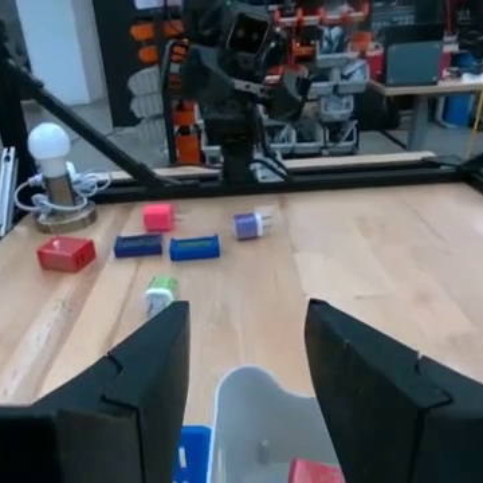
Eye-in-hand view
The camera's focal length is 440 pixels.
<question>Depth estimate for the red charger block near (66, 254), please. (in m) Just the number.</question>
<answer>0.524</answer>
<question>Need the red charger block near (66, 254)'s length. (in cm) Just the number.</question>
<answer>6.9</answer>
